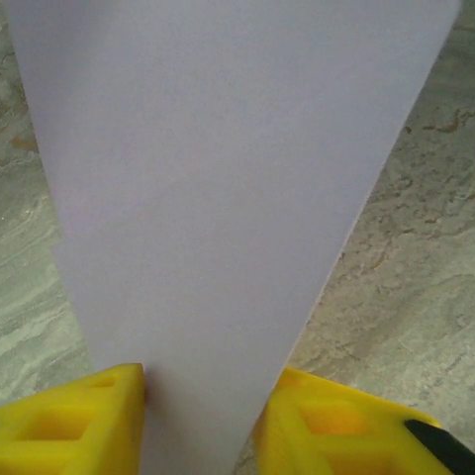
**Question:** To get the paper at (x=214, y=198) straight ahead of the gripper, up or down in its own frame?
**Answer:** up

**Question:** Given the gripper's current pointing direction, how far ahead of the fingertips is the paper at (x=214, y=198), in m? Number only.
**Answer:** 0.030

